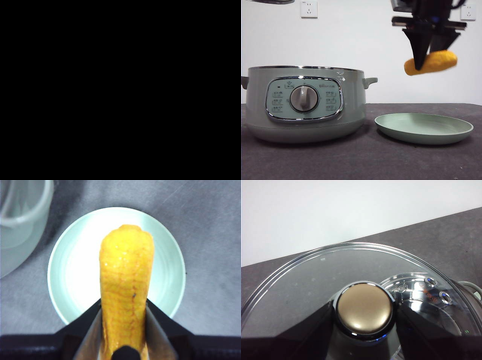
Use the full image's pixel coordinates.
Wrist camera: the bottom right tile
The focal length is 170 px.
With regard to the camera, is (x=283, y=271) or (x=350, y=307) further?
(x=283, y=271)

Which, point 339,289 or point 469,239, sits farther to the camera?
point 469,239

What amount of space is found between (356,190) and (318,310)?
2.197ft

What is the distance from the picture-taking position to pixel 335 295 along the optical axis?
6.39 inches

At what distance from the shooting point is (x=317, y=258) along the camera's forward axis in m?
0.20

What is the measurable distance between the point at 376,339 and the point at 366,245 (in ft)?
0.42

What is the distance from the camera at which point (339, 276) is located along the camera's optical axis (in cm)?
19.0

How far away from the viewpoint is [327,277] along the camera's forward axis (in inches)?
7.44

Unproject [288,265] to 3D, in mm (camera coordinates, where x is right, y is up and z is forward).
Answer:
(-82, 5, 186)

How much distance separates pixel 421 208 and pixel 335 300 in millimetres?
832

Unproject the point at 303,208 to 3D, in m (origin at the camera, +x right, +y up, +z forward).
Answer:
(-0.238, 0.241, 0.668)

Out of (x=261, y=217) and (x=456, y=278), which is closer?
(x=456, y=278)

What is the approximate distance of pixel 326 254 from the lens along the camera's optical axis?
19.9 cm

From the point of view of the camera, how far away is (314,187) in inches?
24.87

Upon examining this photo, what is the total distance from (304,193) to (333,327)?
643 millimetres

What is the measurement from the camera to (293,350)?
0.07 meters

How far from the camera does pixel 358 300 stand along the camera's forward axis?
111 mm

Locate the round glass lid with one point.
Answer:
[309,288]
